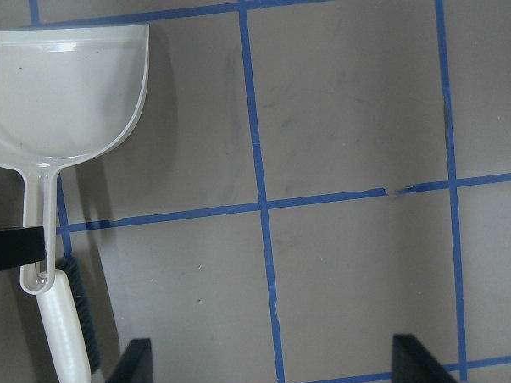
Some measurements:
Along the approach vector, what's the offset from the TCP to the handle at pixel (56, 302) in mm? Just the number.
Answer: 263
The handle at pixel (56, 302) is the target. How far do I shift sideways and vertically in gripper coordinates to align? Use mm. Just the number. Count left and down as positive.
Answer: [+218, +78]
